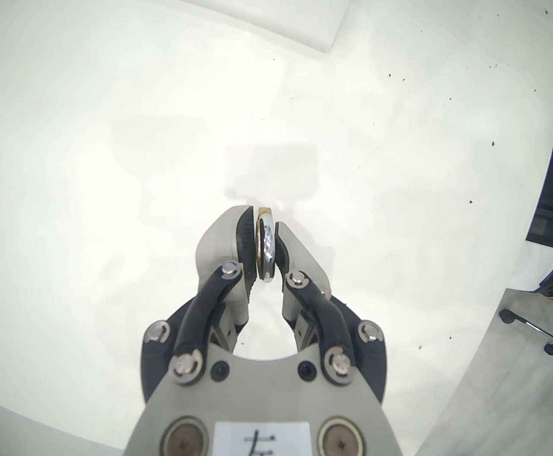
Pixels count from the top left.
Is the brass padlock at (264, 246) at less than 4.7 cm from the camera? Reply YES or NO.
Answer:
NO
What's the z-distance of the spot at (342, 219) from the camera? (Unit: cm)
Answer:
about 16.8 cm
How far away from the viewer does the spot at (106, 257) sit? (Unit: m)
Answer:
about 0.171 m
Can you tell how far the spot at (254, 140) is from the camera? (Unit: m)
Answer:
about 0.152 m
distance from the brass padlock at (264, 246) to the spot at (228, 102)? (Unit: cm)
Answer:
about 11.3 cm
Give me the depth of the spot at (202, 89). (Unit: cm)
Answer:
about 14.3 cm
